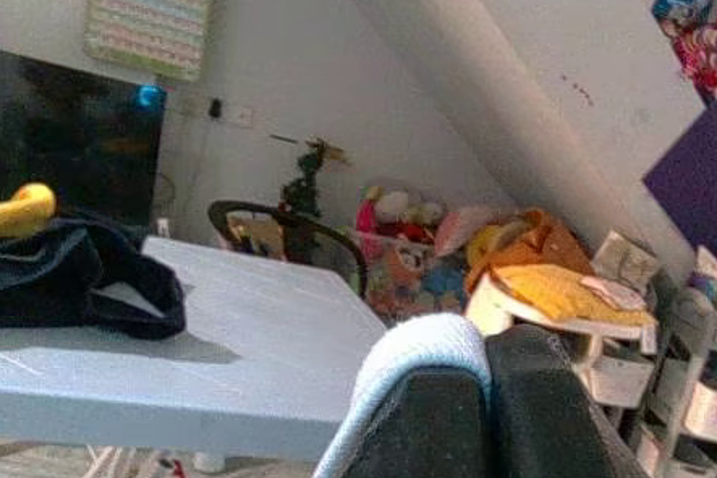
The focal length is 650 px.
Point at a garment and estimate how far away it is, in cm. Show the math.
Location: (46, 281)
Endpoints: (59, 325), (64, 217)
Apparent span = √((64 - 59)² + (325 - 217)²) = 108 px
Physical span ≈ 11.2 cm
Depth = focal length · physical span / apparent span = 650 · 11.2 / 108 = 67.4 cm
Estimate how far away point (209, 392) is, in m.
0.600
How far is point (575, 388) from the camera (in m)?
0.076
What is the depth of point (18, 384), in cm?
53.2
